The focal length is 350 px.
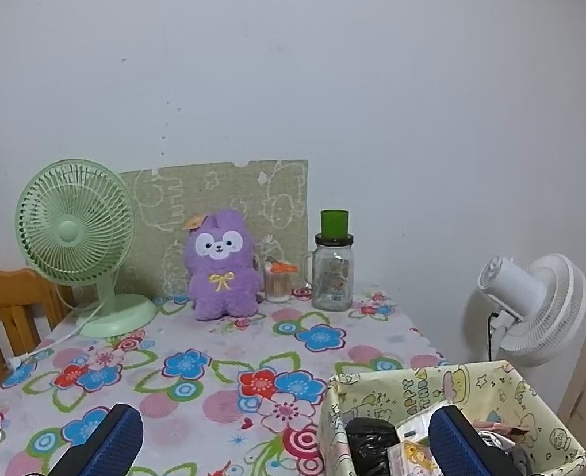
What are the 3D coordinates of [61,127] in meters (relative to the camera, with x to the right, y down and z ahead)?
(-0.501, -0.272, 0.642)

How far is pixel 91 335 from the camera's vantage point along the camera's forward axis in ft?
1.844

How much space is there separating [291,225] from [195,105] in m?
0.332

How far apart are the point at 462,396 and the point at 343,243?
1.238ft

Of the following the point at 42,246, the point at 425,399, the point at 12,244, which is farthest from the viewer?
the point at 12,244

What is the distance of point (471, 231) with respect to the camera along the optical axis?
82.2 centimetres

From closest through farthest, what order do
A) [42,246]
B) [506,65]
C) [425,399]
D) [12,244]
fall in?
[425,399], [42,246], [12,244], [506,65]

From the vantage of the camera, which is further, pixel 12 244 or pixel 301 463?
pixel 12 244

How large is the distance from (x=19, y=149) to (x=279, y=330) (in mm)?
724

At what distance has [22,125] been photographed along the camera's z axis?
61.9cm

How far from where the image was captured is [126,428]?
0.277 ft

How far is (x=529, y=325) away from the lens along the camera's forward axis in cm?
66.3

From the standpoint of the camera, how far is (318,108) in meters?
0.720

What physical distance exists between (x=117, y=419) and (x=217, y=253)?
0.573 meters

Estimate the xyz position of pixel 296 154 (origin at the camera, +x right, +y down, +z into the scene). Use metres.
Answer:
(0.008, -0.176, 0.736)

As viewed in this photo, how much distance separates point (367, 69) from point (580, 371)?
4.064 feet

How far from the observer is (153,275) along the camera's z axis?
744 millimetres

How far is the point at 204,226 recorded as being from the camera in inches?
27.10

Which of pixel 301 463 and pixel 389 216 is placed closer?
pixel 301 463

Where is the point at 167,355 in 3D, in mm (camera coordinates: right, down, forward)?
(-197, 178, 507)

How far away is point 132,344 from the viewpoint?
540 millimetres

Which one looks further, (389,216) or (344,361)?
(389,216)

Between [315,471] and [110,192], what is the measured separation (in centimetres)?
48.1
